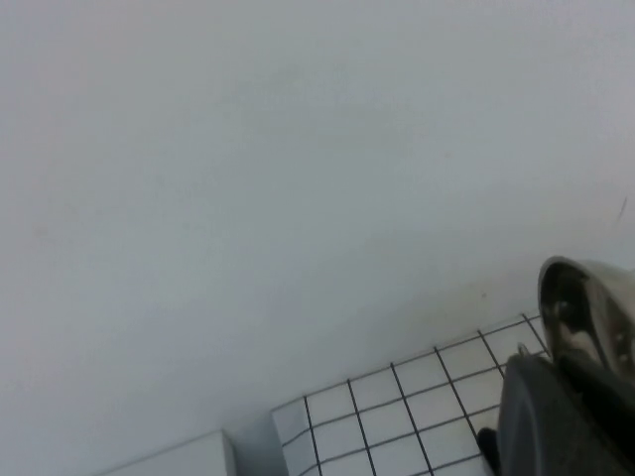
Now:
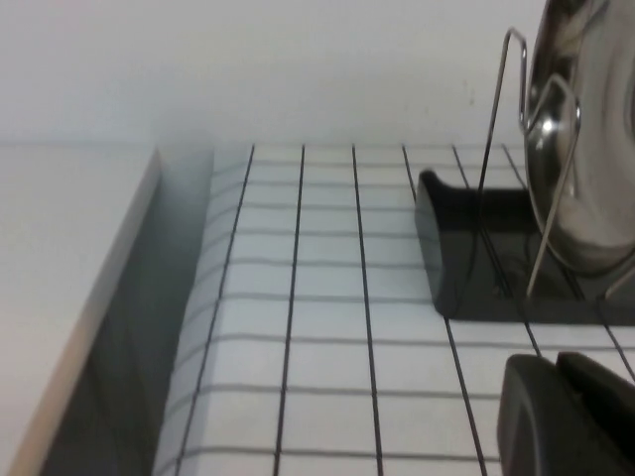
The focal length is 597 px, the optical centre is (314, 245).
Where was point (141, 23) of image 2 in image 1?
[177, 362]
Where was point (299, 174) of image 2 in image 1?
[358, 429]
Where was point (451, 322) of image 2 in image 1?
out of view
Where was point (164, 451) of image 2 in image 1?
out of view
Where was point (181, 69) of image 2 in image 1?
[222, 376]
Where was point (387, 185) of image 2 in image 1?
[442, 420]
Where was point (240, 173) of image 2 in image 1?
[307, 445]
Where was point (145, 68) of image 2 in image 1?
[192, 387]
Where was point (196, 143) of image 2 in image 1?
[254, 414]
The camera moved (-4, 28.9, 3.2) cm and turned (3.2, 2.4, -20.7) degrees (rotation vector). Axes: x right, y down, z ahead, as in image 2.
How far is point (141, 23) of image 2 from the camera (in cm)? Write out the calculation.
Same point in image 1: (177, 362)
Lens distortion: small
Without the rotation = (177, 362) rotated by (-3.2, -2.4, 20.7) degrees = (110, 336)
Shift in y = 336 - 23 = 313 px
Pixels from centre = 336 - 245 = 91 px
Depth = (focal length * move down - pixels from centre * move ahead) / shift = (597 * 28.9 - 91 * 3.2) / 313 = (17253.3 - 291.2) / 313 = 16962.1 / 313 = 54.2 cm
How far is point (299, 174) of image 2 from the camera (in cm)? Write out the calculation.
Same point in image 1: (358, 429)
Lens distortion: small
Without the rotation = (358, 429) rotated by (-3.2, -2.4, 20.7) degrees = (259, 465)
Shift in y = 465 - 174 = 291 px
Pixels from centre = 465 - 245 = 220 px
Depth = (focal length * move down - pixels from centre * move ahead) / shift = (597 * 28.9 - 220 * 3.2) / 291 = (17253.3 - 704) / 291 = 16549.3 / 291 = 56.9 cm
